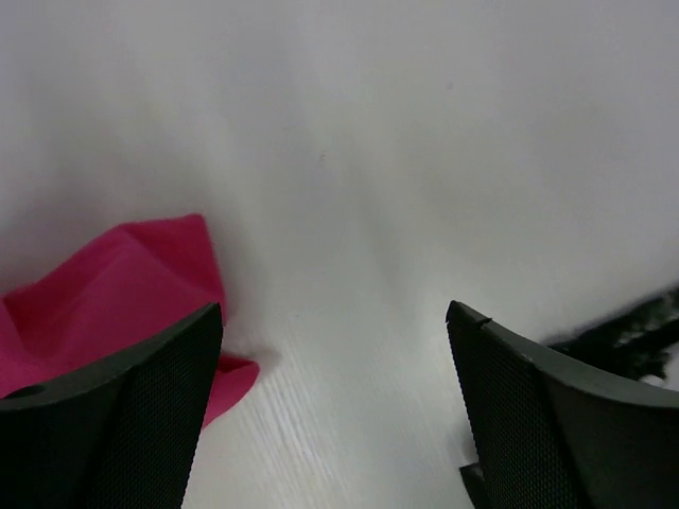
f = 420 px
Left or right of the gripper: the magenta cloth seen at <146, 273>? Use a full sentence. The magenta cloth seen at <146, 273> is positioned to the gripper's left.
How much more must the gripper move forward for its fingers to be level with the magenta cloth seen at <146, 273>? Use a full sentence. In the gripper's forward direction, the gap from the tips to the magenta cloth seen at <146, 273> measures 9.2 centimeters.
